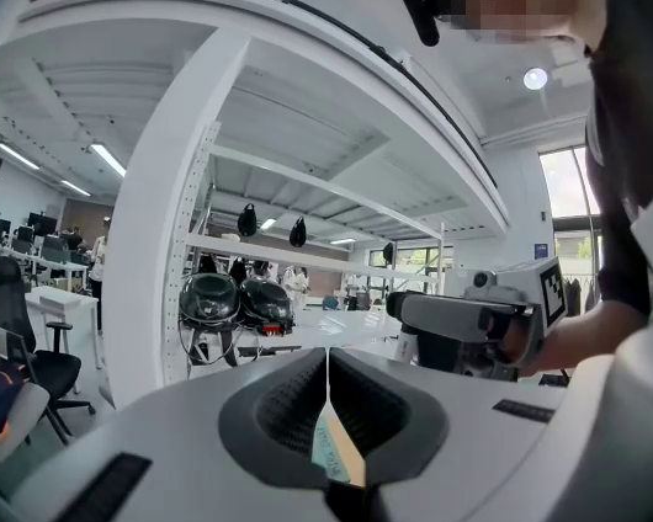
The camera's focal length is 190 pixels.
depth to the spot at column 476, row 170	189 centimeters
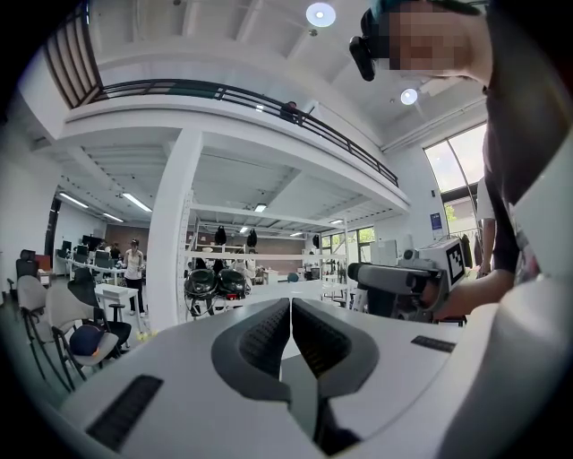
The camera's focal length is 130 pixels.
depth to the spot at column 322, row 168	175 centimeters
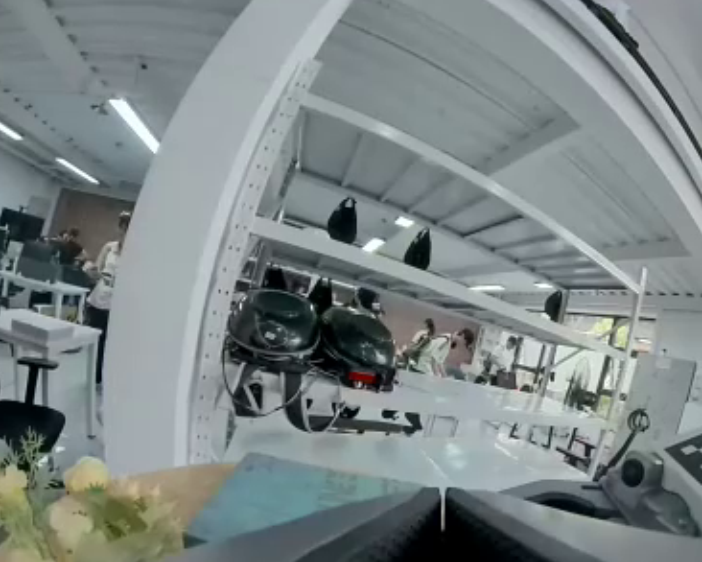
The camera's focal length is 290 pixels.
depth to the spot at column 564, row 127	148 centimeters
